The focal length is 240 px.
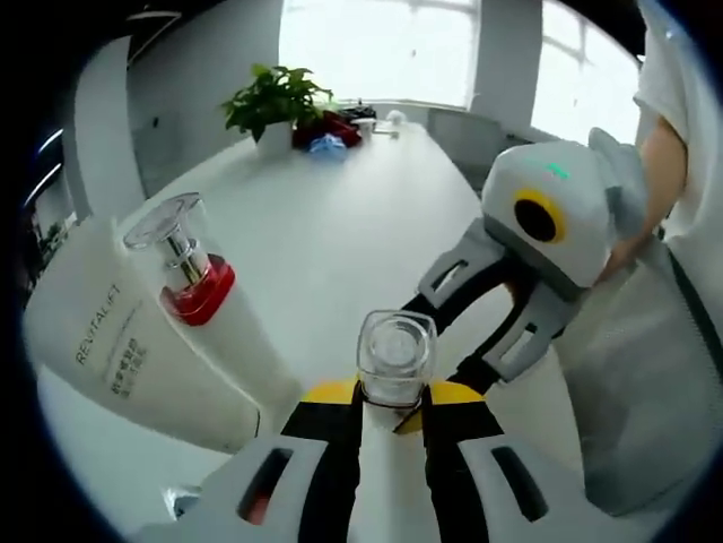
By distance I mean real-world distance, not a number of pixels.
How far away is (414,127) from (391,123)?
6.88 inches

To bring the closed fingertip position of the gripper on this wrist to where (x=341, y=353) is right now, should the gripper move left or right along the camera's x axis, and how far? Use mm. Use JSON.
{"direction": "left", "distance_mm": 36}

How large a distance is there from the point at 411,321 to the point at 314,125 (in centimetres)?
86.4

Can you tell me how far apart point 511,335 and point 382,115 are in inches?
83.35

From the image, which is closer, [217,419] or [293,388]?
[217,419]

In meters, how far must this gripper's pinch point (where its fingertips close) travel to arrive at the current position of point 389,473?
0.092

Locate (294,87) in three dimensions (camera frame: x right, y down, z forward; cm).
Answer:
(-30.1, -63.5, 56.5)

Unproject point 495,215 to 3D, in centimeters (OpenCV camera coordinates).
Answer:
(6.0, -3.4, 11.7)

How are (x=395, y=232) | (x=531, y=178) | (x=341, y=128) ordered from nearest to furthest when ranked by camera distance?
(x=531, y=178), (x=395, y=232), (x=341, y=128)

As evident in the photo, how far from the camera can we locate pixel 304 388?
18.0cm

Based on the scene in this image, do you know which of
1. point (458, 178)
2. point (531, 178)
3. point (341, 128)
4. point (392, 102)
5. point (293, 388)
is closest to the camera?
point (531, 178)

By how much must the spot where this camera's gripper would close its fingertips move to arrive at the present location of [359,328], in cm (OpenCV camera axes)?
(-2.1, -0.2, 10.4)

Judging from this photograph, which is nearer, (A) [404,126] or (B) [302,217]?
(B) [302,217]

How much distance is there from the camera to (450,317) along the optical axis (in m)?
0.146

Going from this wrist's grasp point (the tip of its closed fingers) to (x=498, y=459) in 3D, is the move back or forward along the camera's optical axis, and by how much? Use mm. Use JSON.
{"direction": "back", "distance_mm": 76}

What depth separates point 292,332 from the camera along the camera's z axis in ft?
0.722

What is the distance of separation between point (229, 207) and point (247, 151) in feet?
2.254

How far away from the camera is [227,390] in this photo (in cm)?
10.2

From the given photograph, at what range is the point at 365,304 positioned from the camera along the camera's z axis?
0.250 metres

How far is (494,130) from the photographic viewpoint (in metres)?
1.065

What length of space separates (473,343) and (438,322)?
0.318 feet

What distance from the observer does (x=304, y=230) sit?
1.151 ft

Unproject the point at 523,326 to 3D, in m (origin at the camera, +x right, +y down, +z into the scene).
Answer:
(0.077, 0.026, 0.115)

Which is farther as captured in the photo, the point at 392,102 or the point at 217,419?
the point at 392,102

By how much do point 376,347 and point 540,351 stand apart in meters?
0.091

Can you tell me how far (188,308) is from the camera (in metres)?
0.078

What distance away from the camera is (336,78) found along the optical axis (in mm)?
1474
